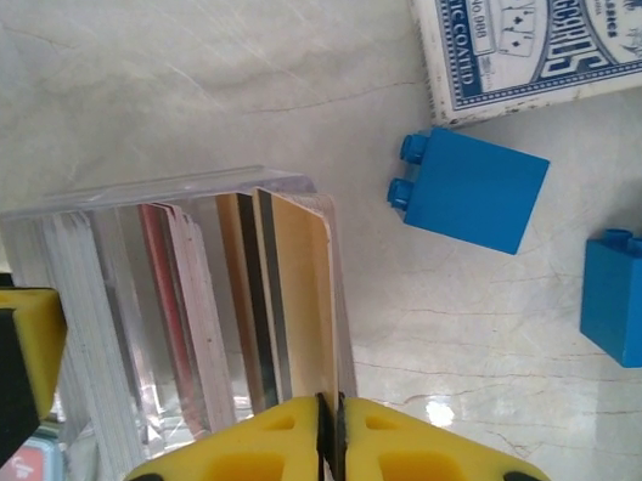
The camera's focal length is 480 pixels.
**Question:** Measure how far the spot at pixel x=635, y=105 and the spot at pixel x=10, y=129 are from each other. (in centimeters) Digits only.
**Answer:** 23.6

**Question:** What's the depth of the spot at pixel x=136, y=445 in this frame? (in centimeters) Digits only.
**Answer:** 15.2

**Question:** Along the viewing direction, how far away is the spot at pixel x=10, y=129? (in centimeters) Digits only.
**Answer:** 18.6

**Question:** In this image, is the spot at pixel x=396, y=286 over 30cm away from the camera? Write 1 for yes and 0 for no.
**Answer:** 0

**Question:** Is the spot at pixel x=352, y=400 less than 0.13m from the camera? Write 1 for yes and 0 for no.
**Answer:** 1

